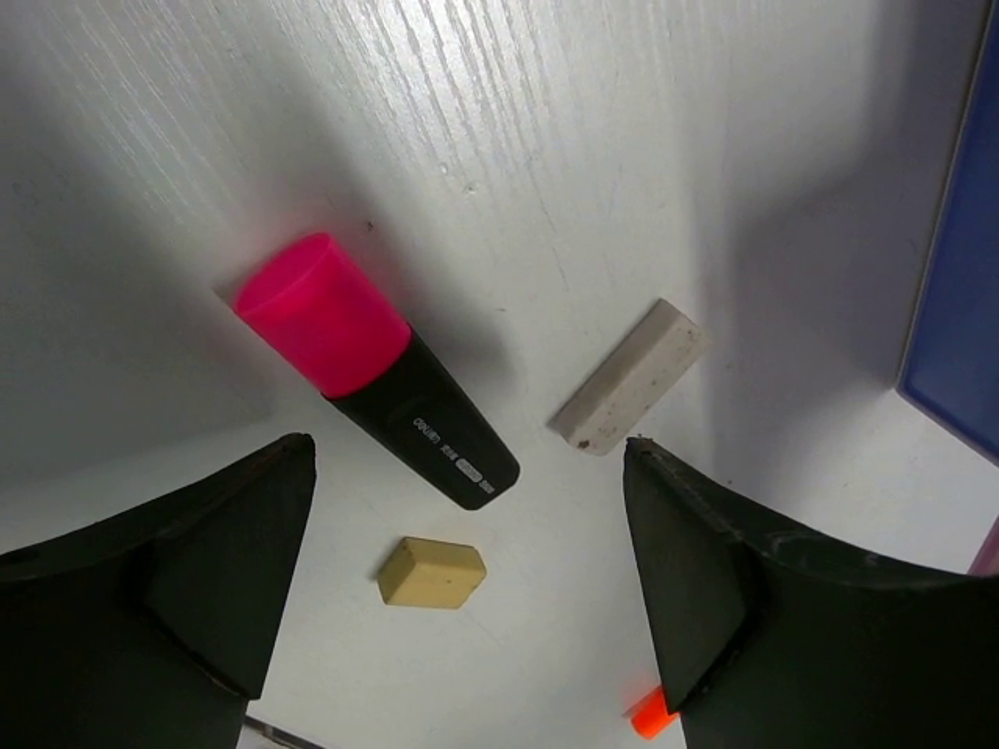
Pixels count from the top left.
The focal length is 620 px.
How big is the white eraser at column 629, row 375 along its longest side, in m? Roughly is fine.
0.05 m.
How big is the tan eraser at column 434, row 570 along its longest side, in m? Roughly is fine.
0.04 m.
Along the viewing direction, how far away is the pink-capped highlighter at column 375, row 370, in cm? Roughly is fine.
14 cm.
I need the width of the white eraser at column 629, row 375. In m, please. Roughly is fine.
0.02 m.
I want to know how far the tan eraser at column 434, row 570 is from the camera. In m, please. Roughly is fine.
0.21 m.
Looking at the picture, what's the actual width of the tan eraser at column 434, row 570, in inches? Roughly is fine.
1 in.
